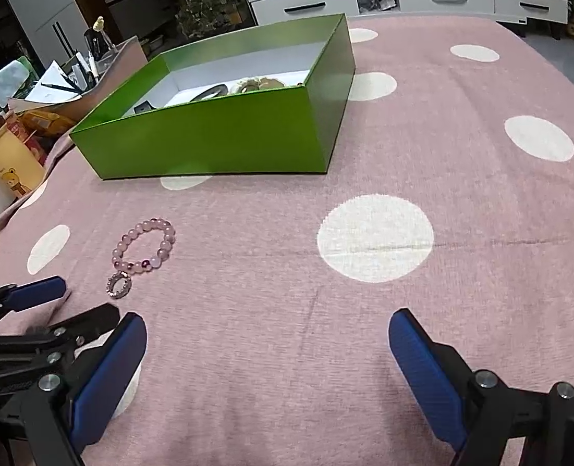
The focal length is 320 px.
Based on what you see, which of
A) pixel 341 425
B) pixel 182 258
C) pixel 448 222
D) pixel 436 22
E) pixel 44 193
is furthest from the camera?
pixel 436 22

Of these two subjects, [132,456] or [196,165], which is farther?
[196,165]

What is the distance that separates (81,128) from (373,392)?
37.2cm

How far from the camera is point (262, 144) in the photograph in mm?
231

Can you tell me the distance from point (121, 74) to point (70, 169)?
0.23 meters

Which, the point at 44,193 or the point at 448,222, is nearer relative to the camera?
the point at 448,222

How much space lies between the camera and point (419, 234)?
185 millimetres

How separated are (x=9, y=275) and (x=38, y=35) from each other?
10.294ft

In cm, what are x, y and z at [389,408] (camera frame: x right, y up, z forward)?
(4.8, -8.2, 12.8)

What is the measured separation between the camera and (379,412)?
0.419ft

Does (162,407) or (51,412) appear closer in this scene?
(51,412)

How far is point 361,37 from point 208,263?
42.0cm

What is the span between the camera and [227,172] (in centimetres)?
26.8

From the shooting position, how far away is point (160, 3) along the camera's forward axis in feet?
9.26

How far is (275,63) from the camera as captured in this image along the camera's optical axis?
37.1cm

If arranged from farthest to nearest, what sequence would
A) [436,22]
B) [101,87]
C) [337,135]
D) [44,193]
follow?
1. [101,87]
2. [436,22]
3. [44,193]
4. [337,135]

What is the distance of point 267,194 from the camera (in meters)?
0.24

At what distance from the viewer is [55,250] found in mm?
275

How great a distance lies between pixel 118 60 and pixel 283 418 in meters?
0.62

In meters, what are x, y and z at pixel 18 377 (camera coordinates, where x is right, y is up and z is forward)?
(-0.123, -0.069, 0.098)

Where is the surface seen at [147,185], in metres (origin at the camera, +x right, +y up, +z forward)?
(-0.139, 0.048, 0.298)

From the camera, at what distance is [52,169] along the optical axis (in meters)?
0.42

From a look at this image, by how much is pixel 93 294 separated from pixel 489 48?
0.55 metres
